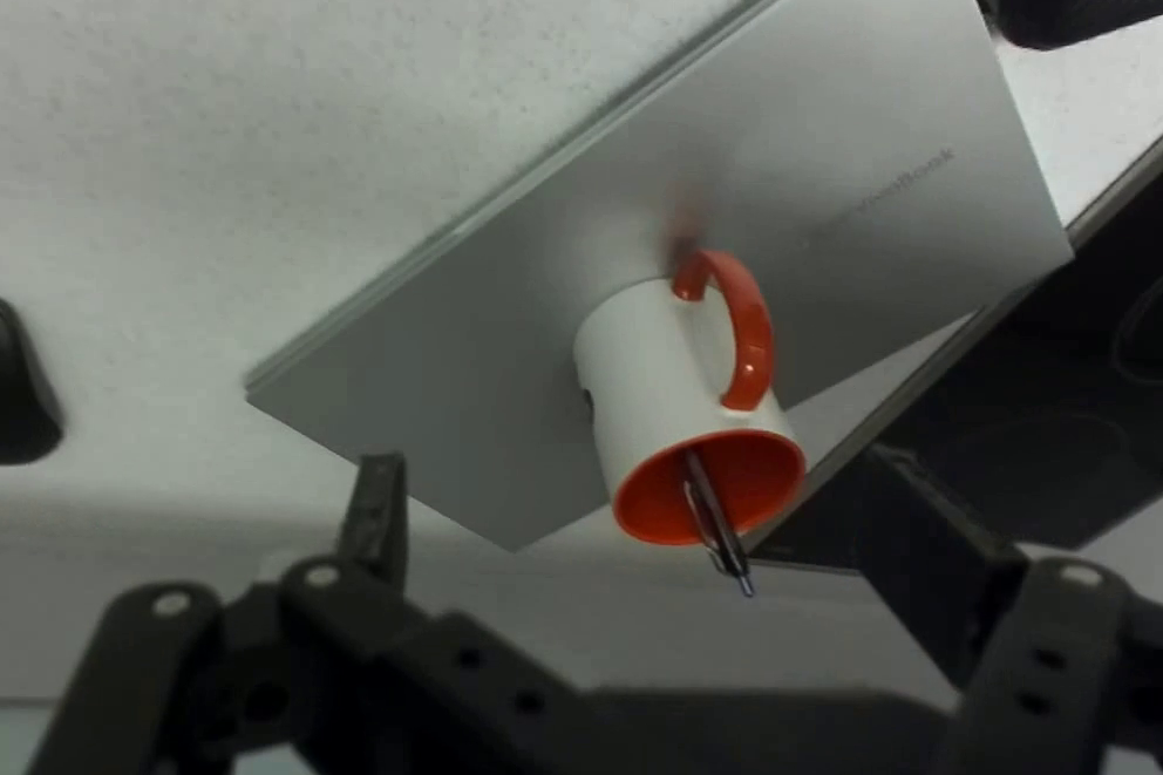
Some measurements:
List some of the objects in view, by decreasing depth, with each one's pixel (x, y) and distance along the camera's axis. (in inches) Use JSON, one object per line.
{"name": "silver pen", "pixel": [715, 531], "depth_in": 15.3}
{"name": "white and orange mug", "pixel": [666, 369], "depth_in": 14.6}

